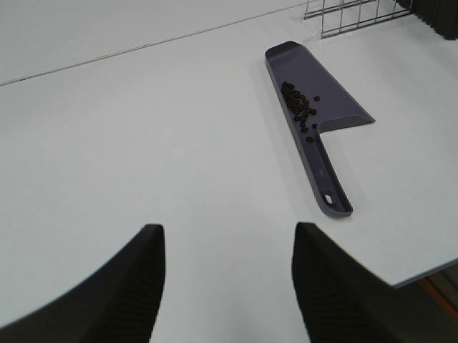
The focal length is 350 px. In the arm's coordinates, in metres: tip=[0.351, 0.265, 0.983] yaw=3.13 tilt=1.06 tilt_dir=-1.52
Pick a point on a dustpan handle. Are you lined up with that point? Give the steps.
Dustpan handle: pixel (329, 189)
Spot straight below the gripper: below the image
Offset right in the image ≈ 0.103 m
Offset up in the image ≈ 0.190 m
Image right, in the arm's axes = (cos(yaw), sin(yaw)) = (cos(3.13), sin(3.13)) = (-1.000, 0.012)
Image up, in the arm's axes = (-sin(yaw), cos(yaw)) = (-0.012, -1.000)
Move = offset right · image right + offset up · image up = 0.103 · (-1.000, 0.012) + 0.190 · (-0.012, -1.000) = (-0.105, -0.189) m
Target = tip + move = (0.351, 0.265) + (-0.105, -0.189) = (0.246, 0.076) m
Length of the move = √((-0.105)² + (-0.189)²) = 0.216 m
Lined up (within 0.02 m)? 0.216 ≥ 0.02, so no
